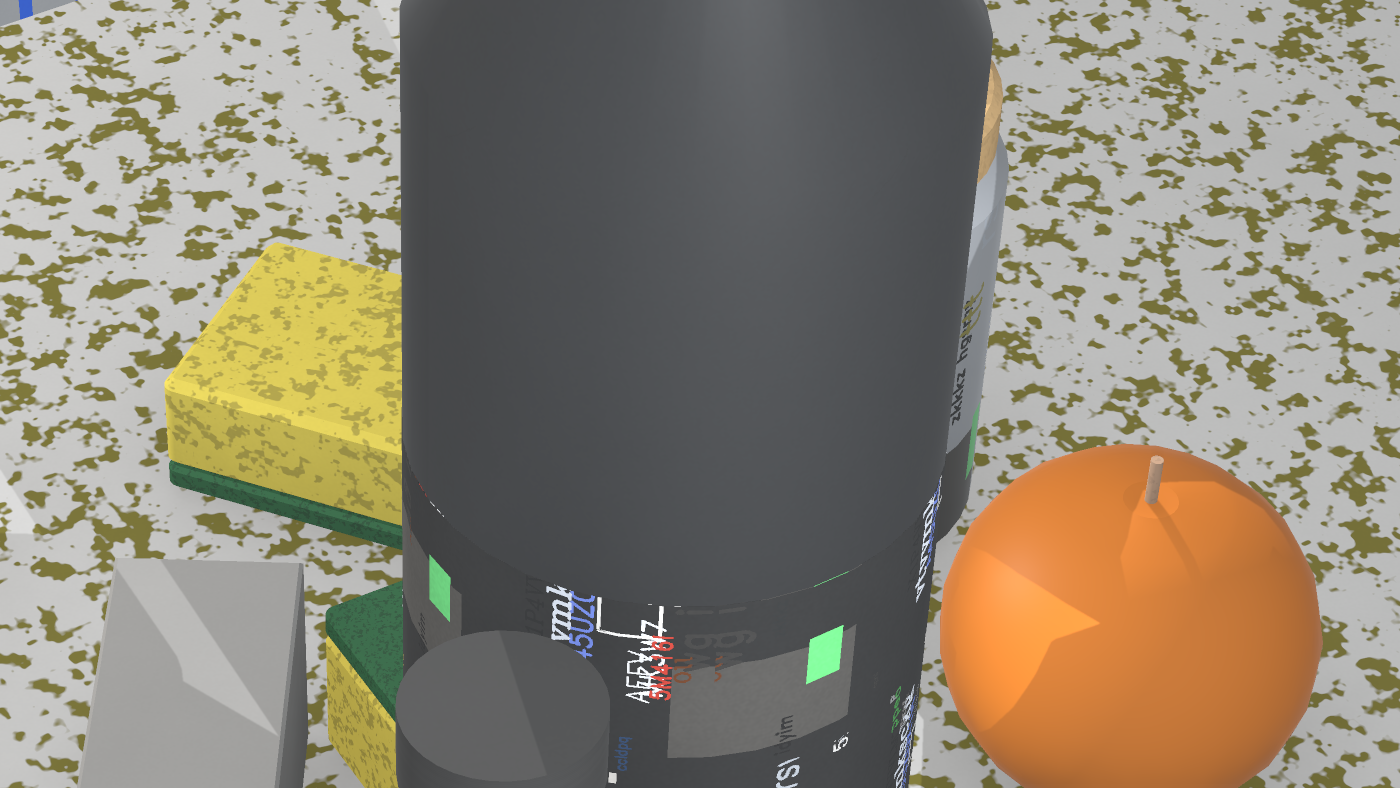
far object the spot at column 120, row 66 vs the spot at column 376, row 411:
spot at column 120, row 66
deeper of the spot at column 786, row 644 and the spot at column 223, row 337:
spot at column 223, row 337
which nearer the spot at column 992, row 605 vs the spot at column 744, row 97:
spot at column 744, row 97
